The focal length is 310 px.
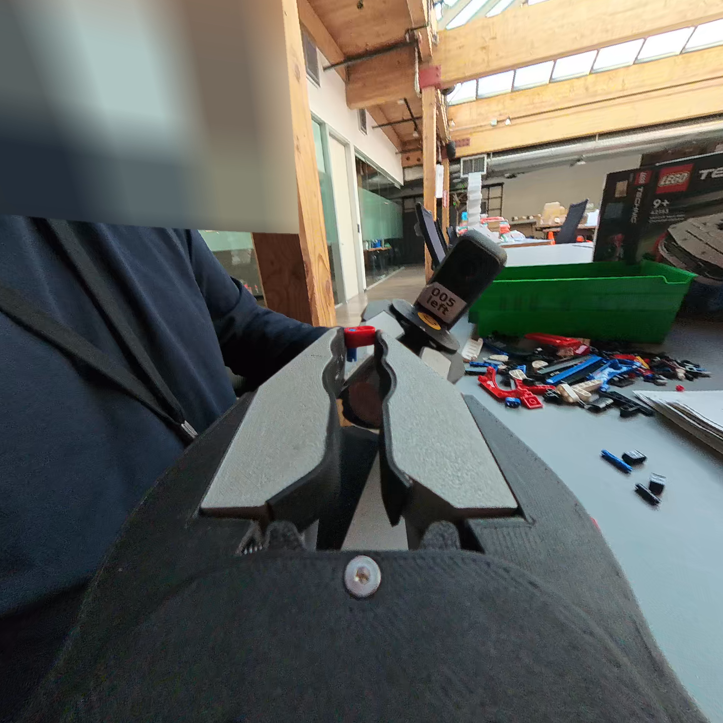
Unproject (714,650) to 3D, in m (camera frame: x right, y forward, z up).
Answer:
(0.162, 0.142, -0.133)

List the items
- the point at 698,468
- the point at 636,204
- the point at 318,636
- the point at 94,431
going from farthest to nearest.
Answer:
1. the point at 636,204
2. the point at 698,468
3. the point at 94,431
4. the point at 318,636

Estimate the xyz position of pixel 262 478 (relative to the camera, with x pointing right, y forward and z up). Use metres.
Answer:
(-0.022, 0.069, -0.026)

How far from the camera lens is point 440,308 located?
0.296 m

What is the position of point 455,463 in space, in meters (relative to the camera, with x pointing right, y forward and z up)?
(0.023, 0.073, -0.024)

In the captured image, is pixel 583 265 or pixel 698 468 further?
pixel 583 265

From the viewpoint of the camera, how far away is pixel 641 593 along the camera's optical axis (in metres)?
0.166

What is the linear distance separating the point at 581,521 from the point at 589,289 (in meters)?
0.534

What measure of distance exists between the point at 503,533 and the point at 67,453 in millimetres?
234

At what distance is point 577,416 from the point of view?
0.322m

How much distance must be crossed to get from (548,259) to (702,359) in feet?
2.602

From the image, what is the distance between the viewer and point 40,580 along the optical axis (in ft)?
0.519

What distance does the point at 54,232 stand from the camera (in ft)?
0.674

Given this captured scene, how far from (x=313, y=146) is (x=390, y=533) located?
1068 millimetres

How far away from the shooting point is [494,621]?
45 mm

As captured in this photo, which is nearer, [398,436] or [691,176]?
[398,436]

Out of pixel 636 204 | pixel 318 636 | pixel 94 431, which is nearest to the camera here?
pixel 318 636

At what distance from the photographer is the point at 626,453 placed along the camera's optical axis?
0.255 meters

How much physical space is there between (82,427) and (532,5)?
6250 mm

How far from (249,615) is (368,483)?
225mm

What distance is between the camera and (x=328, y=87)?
4.220 metres

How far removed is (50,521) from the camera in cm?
16.6

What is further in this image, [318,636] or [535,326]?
[535,326]
